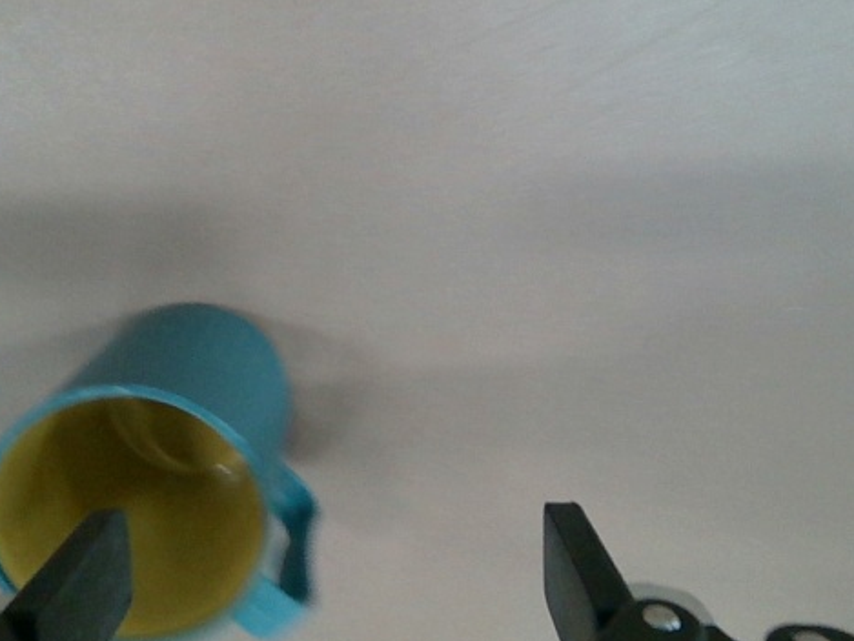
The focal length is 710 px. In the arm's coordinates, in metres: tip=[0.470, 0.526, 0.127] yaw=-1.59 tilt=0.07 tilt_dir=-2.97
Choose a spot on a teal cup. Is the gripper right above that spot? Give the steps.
Teal cup: at (172, 450)
Spot straight below the gripper: (351, 349)
Gap right in the image ≈ -0.076 m
Gap up in the image ≈ -0.043 m
Image right, in the arm's axes = (cos(yaw), sin(yaw)) = (cos(-1.59), sin(-1.59)) = (-0.019, -1.000)
Image up, in the arm's axes = (-sin(yaw), cos(yaw)) = (1.000, -0.019)
Move = gap right × image right + gap up × image up = -0.076 × (-0.019, -1.000) + (-0.043) × (1.000, -0.019) = (-0.042, 0.077) m
New position = tip + move = (0.470, 0.526) + (-0.042, 0.077) = (0.428, 0.603) m
Distance to move = √((-0.042)² + 0.077²) = 0.088 m
Lined up (within 0.02 m)? 0.088 ≥ 0.02, so no
